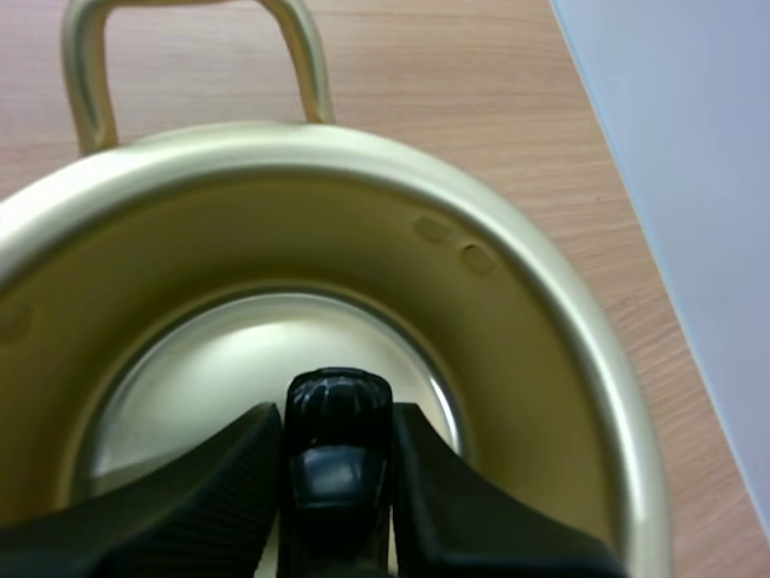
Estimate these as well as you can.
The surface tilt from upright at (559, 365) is 9°.
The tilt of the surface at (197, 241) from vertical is 8°.
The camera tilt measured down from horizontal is 66°.
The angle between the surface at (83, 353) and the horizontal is 80°.
